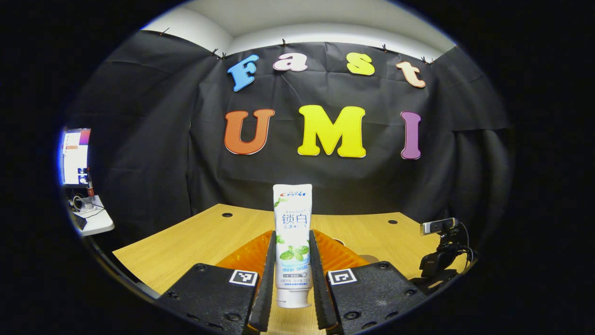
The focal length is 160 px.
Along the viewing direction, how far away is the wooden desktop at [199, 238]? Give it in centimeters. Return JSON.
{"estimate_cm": 37.7}
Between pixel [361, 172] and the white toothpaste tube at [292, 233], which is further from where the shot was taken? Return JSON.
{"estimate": "pixel [361, 172]"}
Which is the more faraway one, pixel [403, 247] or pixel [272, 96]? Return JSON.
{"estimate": "pixel [272, 96]"}
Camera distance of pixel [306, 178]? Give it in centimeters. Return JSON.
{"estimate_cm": 75.7}
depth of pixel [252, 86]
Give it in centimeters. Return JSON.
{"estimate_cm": 77.1}
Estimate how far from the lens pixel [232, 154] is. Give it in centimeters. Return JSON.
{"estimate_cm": 78.1}
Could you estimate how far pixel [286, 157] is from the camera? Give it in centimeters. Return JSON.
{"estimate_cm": 76.6}
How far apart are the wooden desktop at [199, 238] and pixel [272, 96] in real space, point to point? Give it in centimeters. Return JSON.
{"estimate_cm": 83.5}
